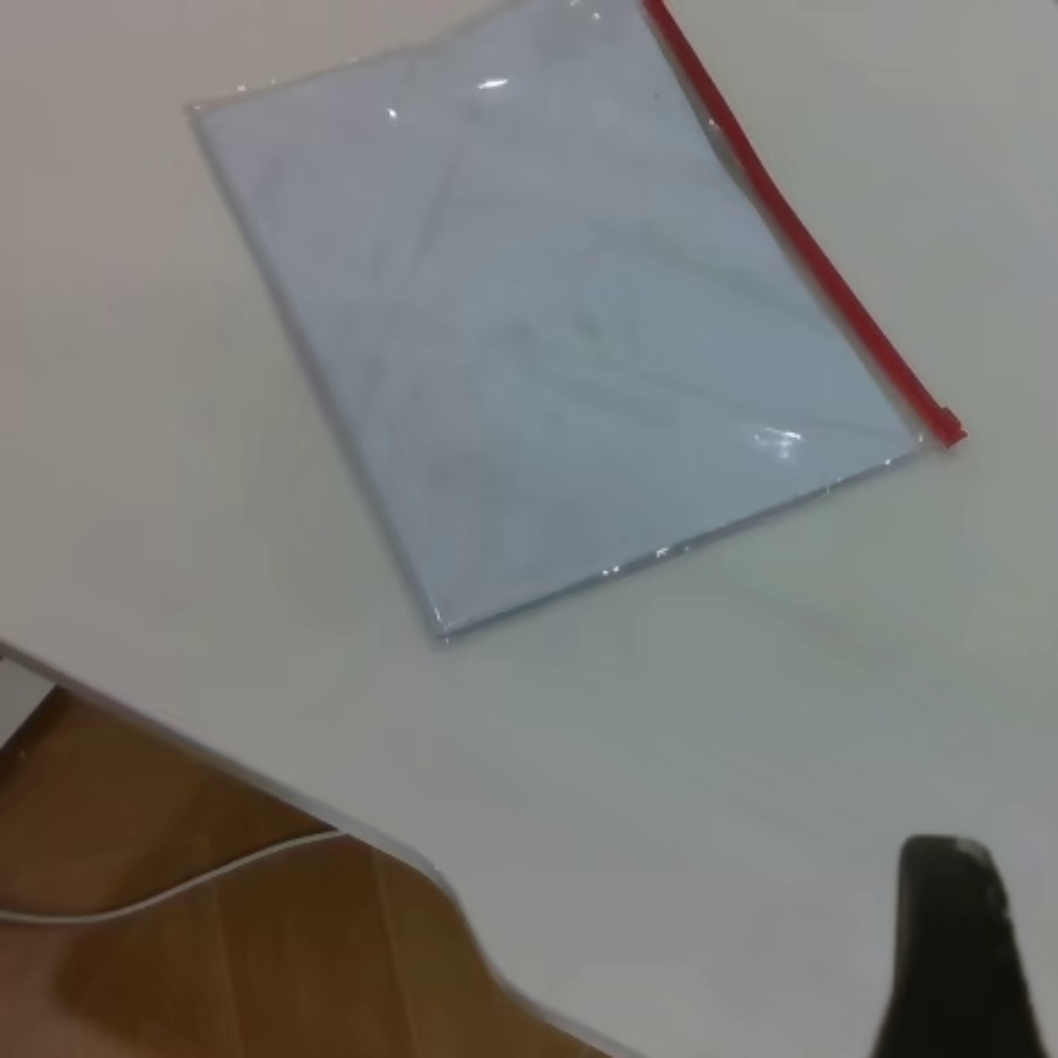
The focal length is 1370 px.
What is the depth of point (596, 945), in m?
0.468
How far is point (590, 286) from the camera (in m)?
0.626
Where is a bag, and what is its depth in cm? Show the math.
Pixel: (544, 316)
Opposite edges: (317, 395), (768, 184)
Size in the image = √((768 − 317)² + (395 − 184)²) = 498 px
True size ≈ 23.8 cm
Depth = focal length × true size ÷ size in the image = 1370 × 23.8 ÷ 498 = 65.5 cm
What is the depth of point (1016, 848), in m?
0.496
